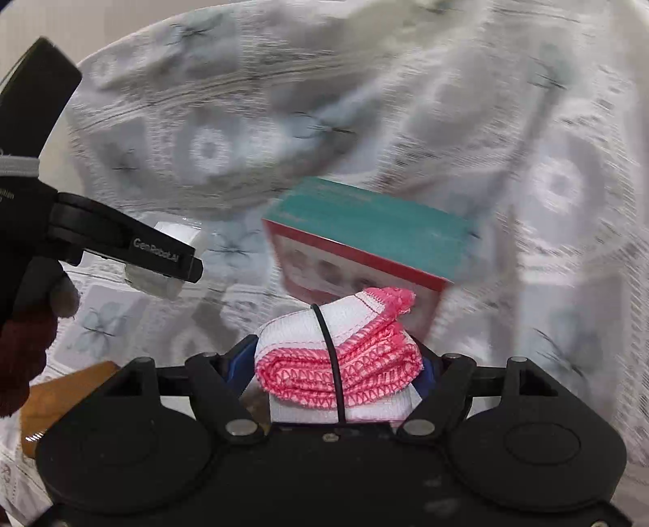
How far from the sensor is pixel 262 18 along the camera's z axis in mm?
182

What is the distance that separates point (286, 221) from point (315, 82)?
136 mm

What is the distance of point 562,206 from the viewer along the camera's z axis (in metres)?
0.17

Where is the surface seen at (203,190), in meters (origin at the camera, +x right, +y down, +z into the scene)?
(-0.142, -0.084, 0.303)

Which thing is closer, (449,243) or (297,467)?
(297,467)

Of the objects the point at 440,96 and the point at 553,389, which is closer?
the point at 553,389

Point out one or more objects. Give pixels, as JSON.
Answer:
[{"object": "black band", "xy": [334, 361]}, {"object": "white roll", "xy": [157, 283]}]

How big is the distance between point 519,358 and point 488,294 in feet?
0.56

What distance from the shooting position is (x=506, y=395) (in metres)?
0.06

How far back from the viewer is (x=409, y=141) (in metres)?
0.23

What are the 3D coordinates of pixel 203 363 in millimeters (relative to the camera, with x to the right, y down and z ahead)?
(-41, 31, 86)

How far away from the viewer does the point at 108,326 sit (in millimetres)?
237

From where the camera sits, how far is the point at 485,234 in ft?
0.78

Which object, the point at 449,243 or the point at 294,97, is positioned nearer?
the point at 449,243

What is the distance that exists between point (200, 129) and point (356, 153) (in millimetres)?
154

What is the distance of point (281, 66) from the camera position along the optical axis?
0.711 feet

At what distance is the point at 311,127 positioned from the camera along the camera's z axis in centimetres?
25.0

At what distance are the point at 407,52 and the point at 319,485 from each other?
28.1 cm
